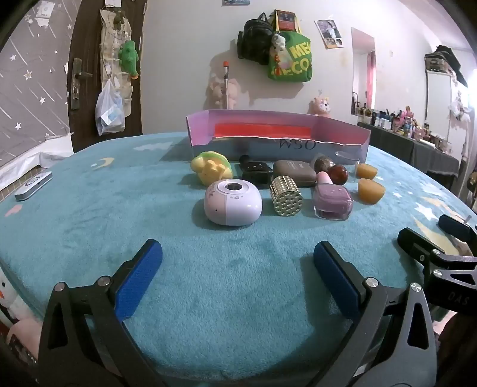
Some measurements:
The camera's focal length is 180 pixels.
Q: Is the studded gold cylinder under 2 inches wide?
A: yes
Q: where is the studded gold cylinder near (x=287, y=199) relative to the brown case near (x=303, y=175) in camera left/right, up/down, forward/back terms? [inches]
A: 1.3 inches left / 0.9 inches down / 1.9 inches back
